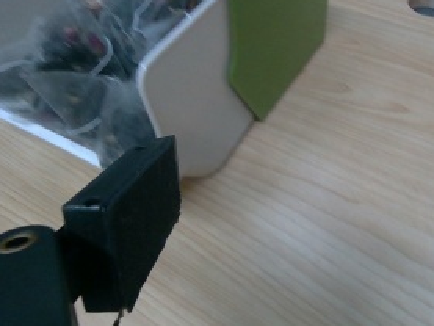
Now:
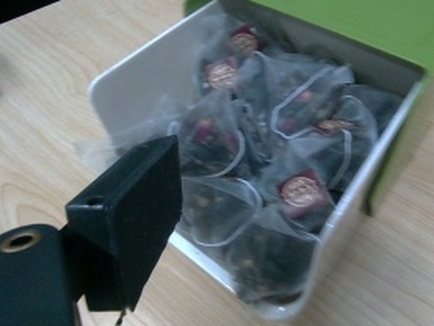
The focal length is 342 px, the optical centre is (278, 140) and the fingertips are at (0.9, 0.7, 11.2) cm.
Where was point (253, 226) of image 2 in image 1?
[113, 107]
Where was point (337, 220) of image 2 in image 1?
[156, 56]
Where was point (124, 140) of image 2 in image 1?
out of view
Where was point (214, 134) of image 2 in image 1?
[80, 39]
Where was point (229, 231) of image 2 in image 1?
[93, 115]
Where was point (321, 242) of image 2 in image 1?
[140, 74]
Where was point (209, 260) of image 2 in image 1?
[82, 148]
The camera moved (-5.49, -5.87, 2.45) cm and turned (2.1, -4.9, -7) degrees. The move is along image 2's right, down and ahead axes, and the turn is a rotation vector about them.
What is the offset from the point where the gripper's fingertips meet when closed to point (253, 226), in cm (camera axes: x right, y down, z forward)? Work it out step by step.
Match in image 1: (113, 107)
Lens distortion: small
Without the rotation = (113, 107) rotated by (-2.1, 4.9, 7) degrees = (152, 103)
Shift in y = 103 - 226 = -123 px
Pixels from centre = 103 - 140 = -37 px
Depth = (focal length * move down - pixels from centre * move ahead) / shift = (342 * (-5.87) - (-37) * 2.45) / (-123) = (-2007.54 - (-90.65)) / (-123) = -1916.89 / (-123) = 15.6 cm
Right of the camera = (x - centre x) * depth / focal length = (253 - 278) * 15.6 / 342 = -1.1 cm
Down from the camera = (y - centre y) * depth / focal length = (226 - 140) * 15.6 / 342 = 3.9 cm
From the fingertips = (right, down, depth) - fingertips = (-1.1, 3.9, 15.6) - (0.9, 0.7, 11.2) = (-2.0, 3.2, 4.4) cm
Between the fingers? no
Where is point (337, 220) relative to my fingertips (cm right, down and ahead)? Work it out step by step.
Match in image 1: (156, 56)
Lens distortion: small
Without the rotation = (156, 56) rotated by (-2.1, 4.9, 7) degrees = (199, 59)
Shift in y = 59 - 220 = -161 px
Pixels from centre = 59 - 140 = -81 px
Depth = (focal length * move down - pixels from centre * move ahead) / shift = (342 * (-5.87) - (-81) * 2.45) / (-161) = (-2007.54 - (-198.45)) / (-161) = -1809.09 / (-161) = 11.2 cm
Right of the camera = (x - centre x) * depth / focal length = (337 - 278) * 11.2 / 342 = 1.9 cm
Down from the camera = (y - centre y) * depth / focal length = (220 - 140) * 11.2 / 342 = 2.6 cm
From the fingertips = (right, down, depth) - fingertips = (1.9, 2.6, 11.2) - (0.9, 0.7, 11.2) = (1.0, 1.9, 0.0) cm
Between the fingers? no
